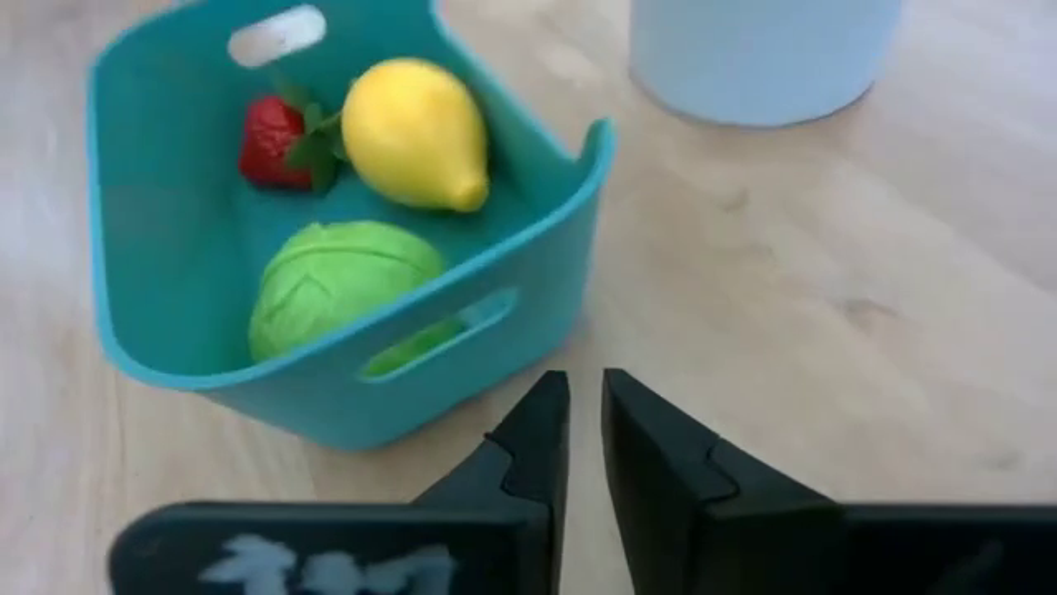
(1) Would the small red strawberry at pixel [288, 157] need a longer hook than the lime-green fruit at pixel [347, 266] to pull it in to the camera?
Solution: yes
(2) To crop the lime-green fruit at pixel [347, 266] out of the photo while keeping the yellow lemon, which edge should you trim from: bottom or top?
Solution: bottom
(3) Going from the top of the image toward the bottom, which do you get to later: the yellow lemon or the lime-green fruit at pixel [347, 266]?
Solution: the lime-green fruit
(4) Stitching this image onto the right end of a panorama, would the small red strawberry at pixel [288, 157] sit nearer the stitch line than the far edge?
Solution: yes
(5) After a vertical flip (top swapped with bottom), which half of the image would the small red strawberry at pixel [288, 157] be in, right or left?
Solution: left
